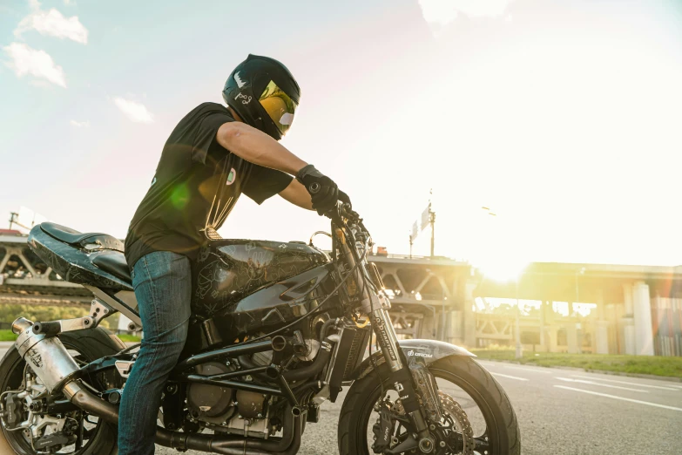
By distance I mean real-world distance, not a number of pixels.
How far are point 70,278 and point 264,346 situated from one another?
133 cm

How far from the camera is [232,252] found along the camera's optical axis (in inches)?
98.1

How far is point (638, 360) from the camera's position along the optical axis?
24.7m

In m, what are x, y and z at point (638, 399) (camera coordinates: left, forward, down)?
(-4.88, 8.08, 2.82)

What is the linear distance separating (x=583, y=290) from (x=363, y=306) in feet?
197

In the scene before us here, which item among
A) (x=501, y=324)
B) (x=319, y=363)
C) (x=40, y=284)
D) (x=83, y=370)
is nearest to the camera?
(x=319, y=363)

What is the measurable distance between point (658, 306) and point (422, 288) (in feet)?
79.8

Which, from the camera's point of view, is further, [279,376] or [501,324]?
[501,324]

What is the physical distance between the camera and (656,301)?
46.9 metres

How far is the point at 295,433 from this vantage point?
233 centimetres

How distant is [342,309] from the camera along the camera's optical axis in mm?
2469

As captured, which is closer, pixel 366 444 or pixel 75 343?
pixel 366 444

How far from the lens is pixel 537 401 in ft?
23.3

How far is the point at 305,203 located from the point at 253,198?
34cm

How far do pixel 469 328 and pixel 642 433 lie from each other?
50690 millimetres

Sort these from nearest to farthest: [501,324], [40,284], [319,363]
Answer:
[319,363], [40,284], [501,324]

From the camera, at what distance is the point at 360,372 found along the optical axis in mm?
2457

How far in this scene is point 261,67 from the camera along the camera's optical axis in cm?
275

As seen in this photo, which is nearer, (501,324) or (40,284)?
(40,284)

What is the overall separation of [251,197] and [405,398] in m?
1.52

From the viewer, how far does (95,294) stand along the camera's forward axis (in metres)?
2.89

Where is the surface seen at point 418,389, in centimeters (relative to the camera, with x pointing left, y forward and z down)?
(-37, 234, 77)

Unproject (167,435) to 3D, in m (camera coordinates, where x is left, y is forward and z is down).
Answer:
(0.86, 2.44, 1.03)
